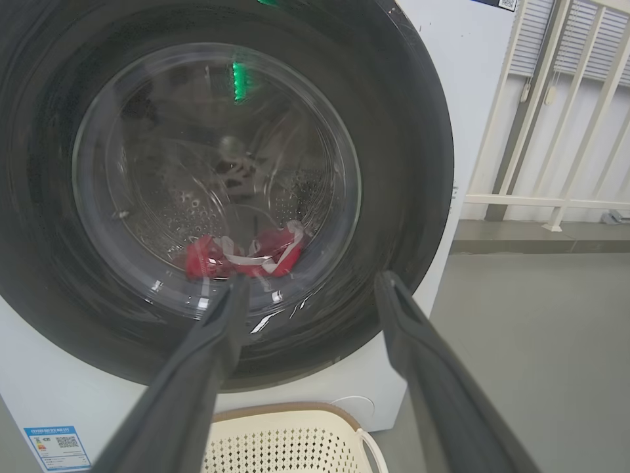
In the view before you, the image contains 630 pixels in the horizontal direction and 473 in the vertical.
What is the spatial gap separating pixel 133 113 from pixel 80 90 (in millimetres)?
61

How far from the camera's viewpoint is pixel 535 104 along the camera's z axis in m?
1.464

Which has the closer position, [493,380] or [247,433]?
[247,433]

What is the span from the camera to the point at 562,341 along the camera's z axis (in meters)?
0.939

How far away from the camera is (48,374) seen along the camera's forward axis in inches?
15.13

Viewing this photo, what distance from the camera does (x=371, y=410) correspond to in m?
0.552

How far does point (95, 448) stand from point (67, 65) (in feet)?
1.687

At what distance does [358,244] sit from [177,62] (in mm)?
269

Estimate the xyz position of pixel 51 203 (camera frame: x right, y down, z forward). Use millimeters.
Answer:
(-264, -33, 310)

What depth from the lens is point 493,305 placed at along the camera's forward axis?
1101 mm

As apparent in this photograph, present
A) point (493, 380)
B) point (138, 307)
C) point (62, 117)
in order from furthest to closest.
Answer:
point (493, 380), point (138, 307), point (62, 117)

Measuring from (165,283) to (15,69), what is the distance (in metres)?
0.257

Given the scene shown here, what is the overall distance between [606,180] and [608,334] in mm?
1125

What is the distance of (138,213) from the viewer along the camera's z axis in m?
0.422

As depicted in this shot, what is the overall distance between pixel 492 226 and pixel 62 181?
182.9 centimetres

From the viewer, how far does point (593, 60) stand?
1381mm

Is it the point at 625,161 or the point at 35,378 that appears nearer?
the point at 35,378

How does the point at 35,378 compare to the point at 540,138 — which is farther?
the point at 540,138

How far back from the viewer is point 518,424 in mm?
648

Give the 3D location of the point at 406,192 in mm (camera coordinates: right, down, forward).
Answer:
(101, -47, 353)

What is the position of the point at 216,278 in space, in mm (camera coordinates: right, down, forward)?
(-144, 63, 461)

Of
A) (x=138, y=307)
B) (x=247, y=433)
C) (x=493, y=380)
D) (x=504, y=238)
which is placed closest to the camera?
(x=138, y=307)

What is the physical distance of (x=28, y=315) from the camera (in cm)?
31.9
